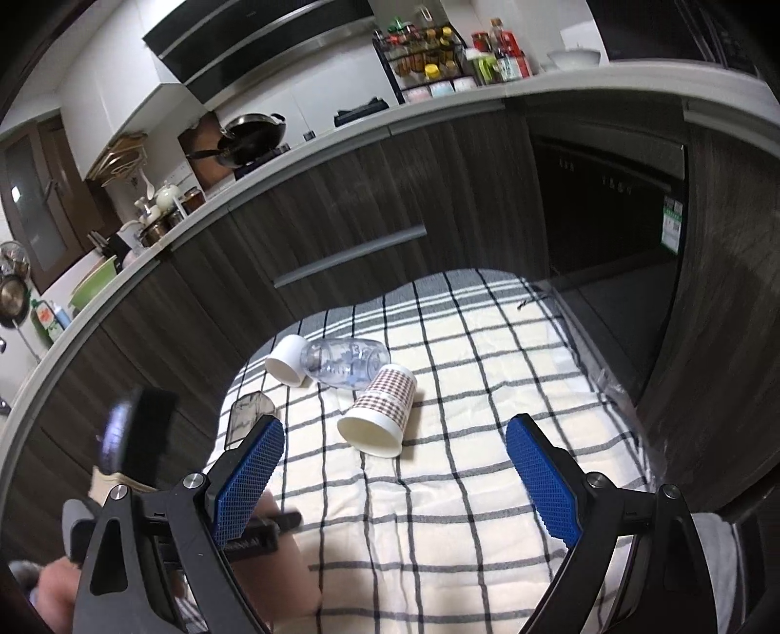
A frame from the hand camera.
Estimate the white plastic cup near x=372, y=425's real width, not how big it looks in the image. In m, please. About 0.060 metres.
Is the white plastic cup near x=372, y=425 nearer to the camera than the cloth near x=432, y=540, or the other way round? The cloth.
I'm curious how long the white plastic cup near x=372, y=425 is. In m, please. About 0.106 metres.
What's the spatial distance between the cloth near x=432, y=540 and the white plastic cup near x=372, y=425 (m)? About 0.130 metres.
